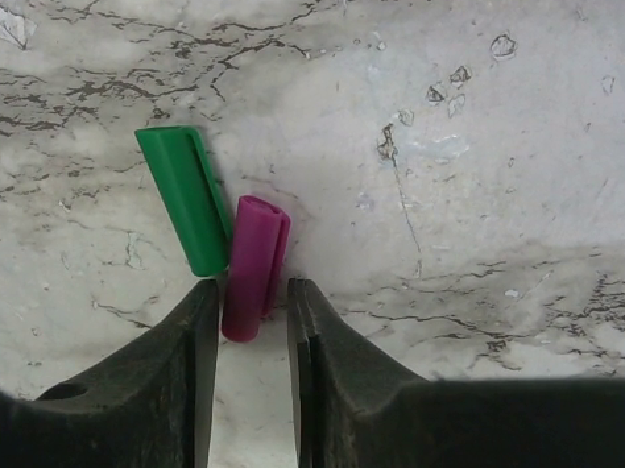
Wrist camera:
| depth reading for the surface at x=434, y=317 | 6.1 inches |
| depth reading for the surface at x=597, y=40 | 5.0 inches |
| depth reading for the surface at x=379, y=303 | 6.1 inches |
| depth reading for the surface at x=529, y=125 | 5.3 inches |
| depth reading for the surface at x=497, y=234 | 5.8 inches |
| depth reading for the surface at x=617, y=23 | 5.0 inches |
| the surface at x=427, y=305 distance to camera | 6.1 inches |
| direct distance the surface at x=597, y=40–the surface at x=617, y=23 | 0.2 inches |
